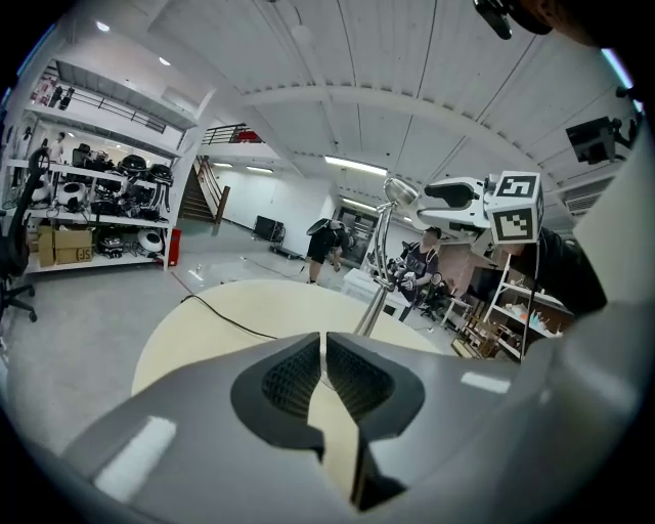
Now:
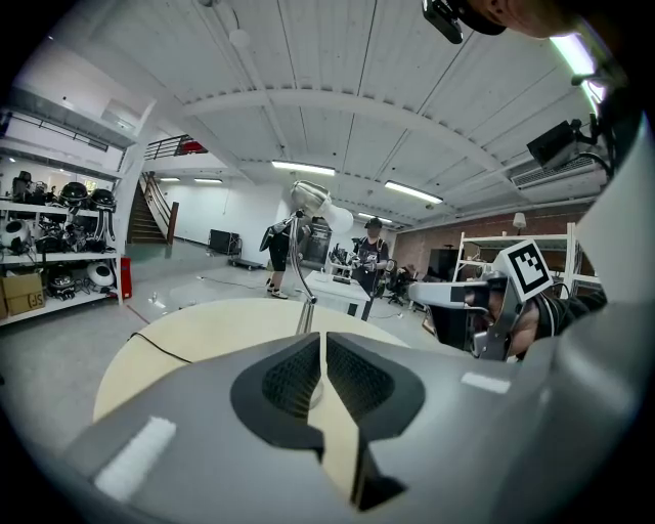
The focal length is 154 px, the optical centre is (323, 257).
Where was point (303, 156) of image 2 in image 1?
[355, 153]
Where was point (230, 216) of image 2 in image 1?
[277, 205]
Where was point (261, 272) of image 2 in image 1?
[299, 262]
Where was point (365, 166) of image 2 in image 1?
[418, 169]
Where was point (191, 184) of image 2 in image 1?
[243, 171]
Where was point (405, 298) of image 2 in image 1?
[439, 313]
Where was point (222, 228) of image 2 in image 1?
[268, 216]
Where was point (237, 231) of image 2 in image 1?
[282, 220]
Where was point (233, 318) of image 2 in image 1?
[286, 298]
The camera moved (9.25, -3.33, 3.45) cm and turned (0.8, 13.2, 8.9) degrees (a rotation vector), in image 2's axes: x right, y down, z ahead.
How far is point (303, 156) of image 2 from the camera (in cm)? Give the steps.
Same point in image 1: (355, 153)
Lens distortion: too large to triangulate
Depth by eye ≈ 297.6 cm
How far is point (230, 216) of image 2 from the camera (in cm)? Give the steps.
Same point in image 1: (277, 205)
Lens distortion: too large to triangulate
Depth by eye ≈ 445.9 cm
